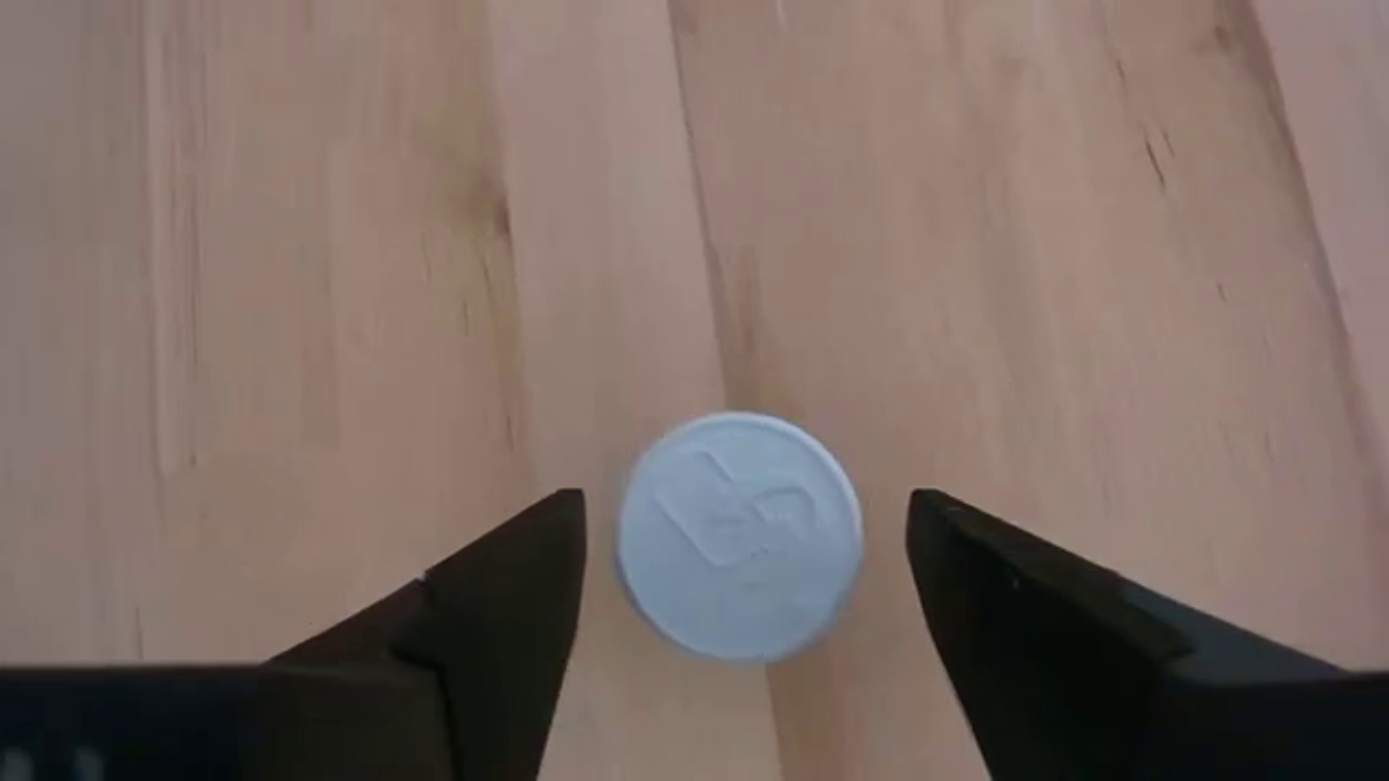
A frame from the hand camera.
the white cap real width = 3.2 centimetres.
